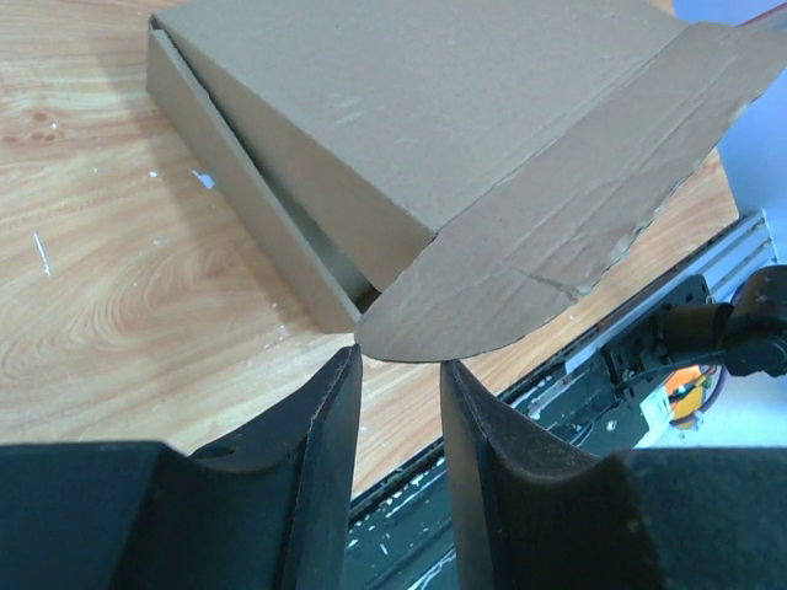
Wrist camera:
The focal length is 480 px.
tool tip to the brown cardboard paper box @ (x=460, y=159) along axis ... 9.4 cm
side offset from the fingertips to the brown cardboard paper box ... 2.4 cm to the right
